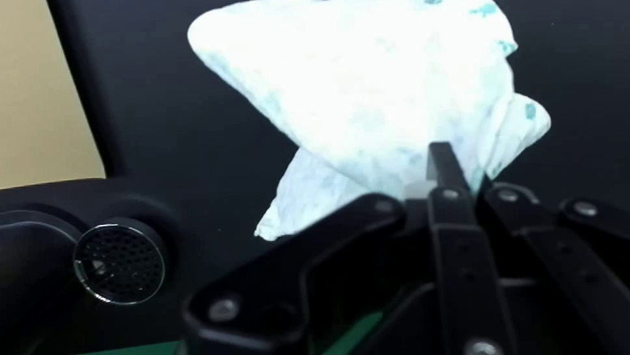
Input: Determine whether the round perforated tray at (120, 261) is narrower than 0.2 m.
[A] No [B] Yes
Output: [B]
